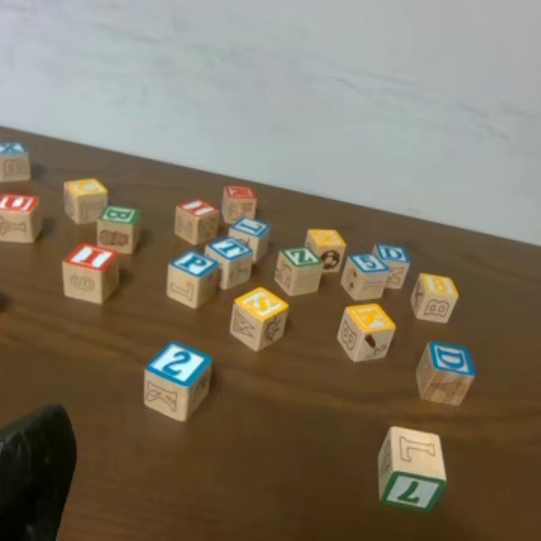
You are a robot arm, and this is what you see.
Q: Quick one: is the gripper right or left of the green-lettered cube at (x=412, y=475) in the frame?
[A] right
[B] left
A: [B] left
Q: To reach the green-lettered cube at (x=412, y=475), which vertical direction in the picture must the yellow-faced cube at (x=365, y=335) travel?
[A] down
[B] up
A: [A] down
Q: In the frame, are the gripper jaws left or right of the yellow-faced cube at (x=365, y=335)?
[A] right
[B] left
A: [B] left
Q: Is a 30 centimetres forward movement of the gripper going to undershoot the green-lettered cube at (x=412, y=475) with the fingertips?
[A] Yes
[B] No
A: [B] No
